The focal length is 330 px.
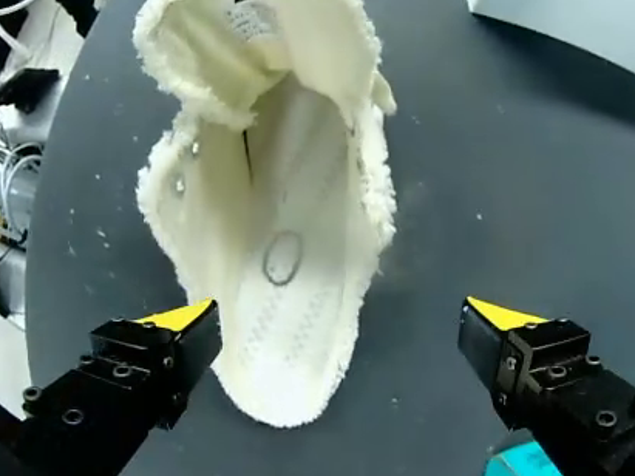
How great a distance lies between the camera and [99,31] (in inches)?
8.77

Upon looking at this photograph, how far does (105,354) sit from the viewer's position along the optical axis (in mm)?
71

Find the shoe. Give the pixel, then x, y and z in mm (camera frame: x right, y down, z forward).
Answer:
[272,180], at (-28, -36, 200)

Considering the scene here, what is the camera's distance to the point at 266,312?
18.4 cm

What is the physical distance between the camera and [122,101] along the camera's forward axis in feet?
0.707

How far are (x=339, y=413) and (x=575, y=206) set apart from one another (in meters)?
0.243

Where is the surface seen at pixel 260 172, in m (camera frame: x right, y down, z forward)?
(-0.036, -0.040, 0.200)

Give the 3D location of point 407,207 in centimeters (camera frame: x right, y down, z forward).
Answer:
(5.9, -1.9, 20.8)

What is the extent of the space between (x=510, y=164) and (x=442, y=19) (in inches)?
5.51

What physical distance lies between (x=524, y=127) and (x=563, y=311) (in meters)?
0.153

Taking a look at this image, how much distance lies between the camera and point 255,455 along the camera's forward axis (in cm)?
19.8

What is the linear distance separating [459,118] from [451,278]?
11.7cm

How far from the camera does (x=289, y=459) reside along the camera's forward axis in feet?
0.648

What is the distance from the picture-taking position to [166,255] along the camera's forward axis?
0.207 meters

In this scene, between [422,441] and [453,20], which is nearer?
[422,441]

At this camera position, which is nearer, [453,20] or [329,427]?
[329,427]

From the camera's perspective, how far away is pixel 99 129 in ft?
0.702
